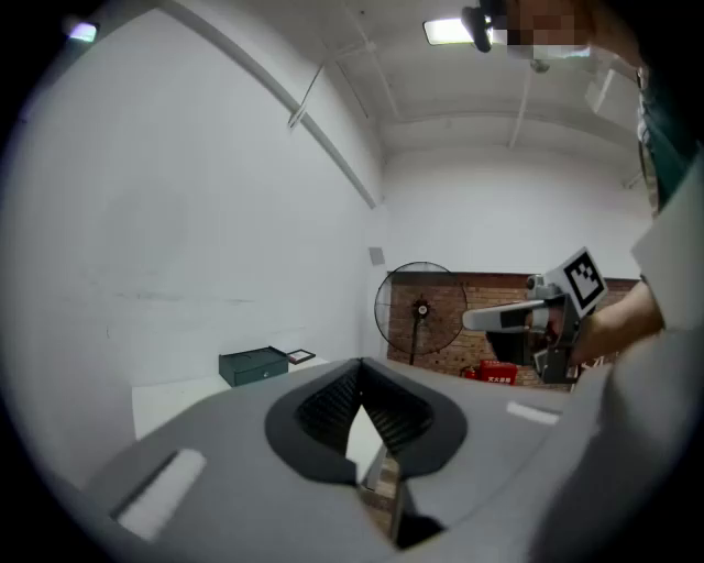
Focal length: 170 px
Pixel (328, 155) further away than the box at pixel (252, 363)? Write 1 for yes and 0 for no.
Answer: 1
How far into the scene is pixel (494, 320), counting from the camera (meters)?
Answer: 0.155m.
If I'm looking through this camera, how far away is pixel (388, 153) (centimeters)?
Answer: 192.6cm.
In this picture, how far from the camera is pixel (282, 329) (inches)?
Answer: 30.2in.
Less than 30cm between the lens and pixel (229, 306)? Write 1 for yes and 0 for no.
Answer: 0
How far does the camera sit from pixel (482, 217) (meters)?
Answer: 1.361m.
